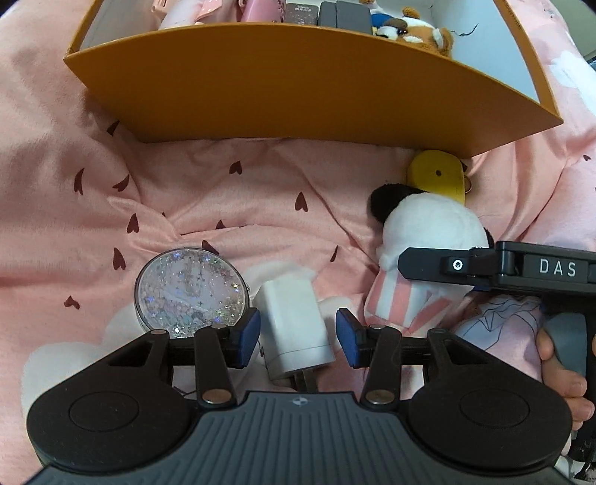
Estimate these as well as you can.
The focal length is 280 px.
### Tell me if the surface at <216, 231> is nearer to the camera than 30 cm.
Yes.

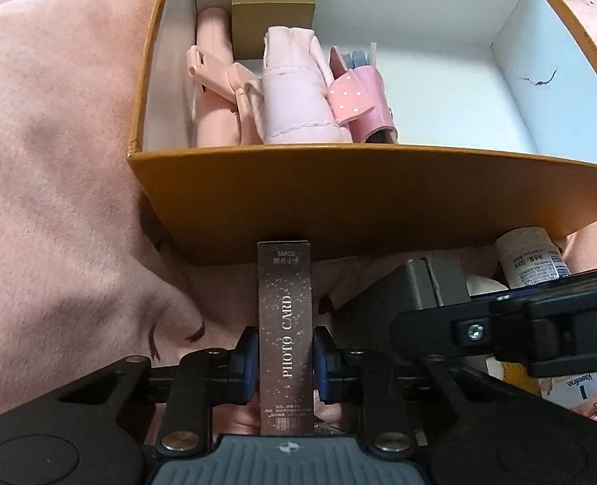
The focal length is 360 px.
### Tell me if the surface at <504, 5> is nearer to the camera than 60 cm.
Yes.

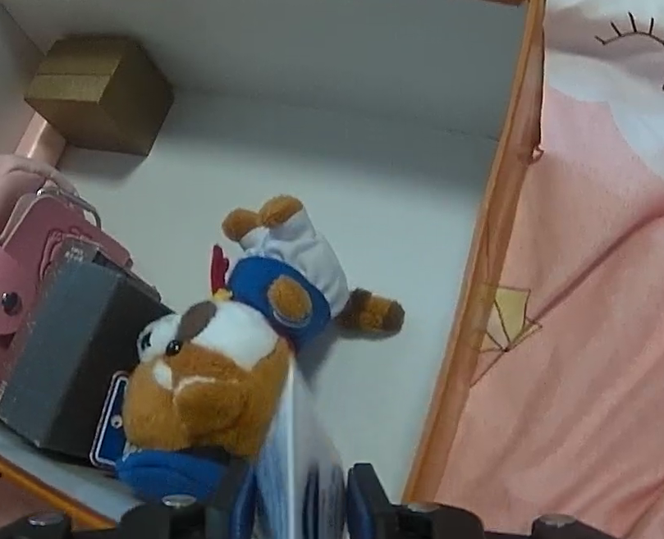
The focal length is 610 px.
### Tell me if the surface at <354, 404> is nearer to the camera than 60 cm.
Yes.

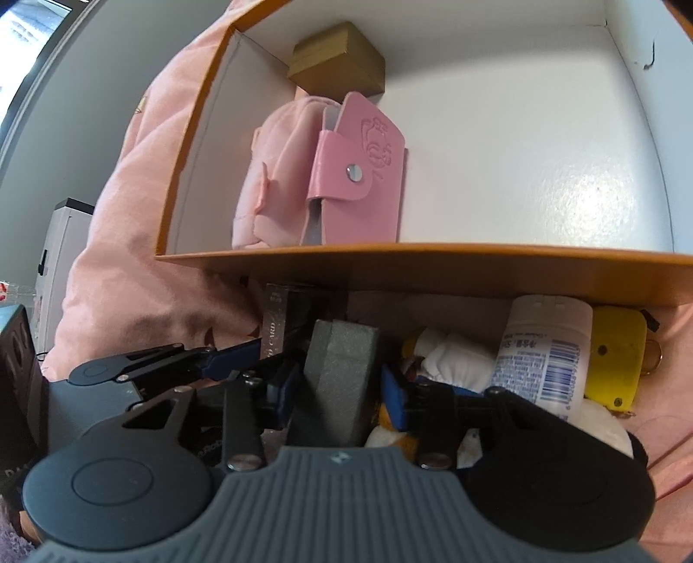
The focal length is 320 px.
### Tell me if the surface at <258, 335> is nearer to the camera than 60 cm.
Yes.

